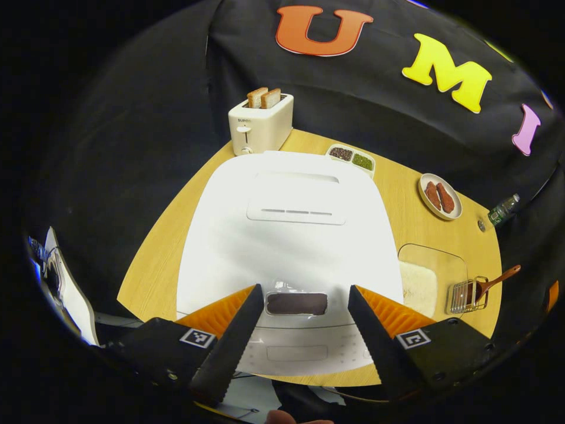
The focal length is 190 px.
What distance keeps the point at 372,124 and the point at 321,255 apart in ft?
1.97

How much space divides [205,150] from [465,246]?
106.2 centimetres

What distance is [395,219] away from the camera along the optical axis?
39.5cm

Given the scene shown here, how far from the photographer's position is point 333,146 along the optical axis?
545 mm

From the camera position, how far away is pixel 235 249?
0.18 meters

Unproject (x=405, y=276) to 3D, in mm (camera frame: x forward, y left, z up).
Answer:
(299, -244, -150)

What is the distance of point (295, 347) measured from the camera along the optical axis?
4.87 inches

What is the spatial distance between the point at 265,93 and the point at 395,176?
0.47m

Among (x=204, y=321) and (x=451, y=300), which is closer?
(x=204, y=321)

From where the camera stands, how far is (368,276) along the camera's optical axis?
159 mm

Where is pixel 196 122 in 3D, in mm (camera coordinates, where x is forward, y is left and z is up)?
(620, 360, 402)

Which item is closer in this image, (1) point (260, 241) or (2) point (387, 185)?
(1) point (260, 241)

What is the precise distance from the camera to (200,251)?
17.2 cm

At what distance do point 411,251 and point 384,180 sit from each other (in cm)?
25.1

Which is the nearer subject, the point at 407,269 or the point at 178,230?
the point at 407,269

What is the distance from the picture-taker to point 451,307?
0.24m

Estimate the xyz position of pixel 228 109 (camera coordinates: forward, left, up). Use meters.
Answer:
(0.642, 0.238, 0.467)

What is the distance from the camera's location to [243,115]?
37.6cm

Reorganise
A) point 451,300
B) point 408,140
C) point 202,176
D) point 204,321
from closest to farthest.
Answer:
1. point 204,321
2. point 451,300
3. point 202,176
4. point 408,140

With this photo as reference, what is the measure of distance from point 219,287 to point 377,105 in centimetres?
68.3

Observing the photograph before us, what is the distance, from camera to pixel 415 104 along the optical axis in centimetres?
40.8

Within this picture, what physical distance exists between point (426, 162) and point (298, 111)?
0.55m

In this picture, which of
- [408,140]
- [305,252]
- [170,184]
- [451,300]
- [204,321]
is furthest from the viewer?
[170,184]
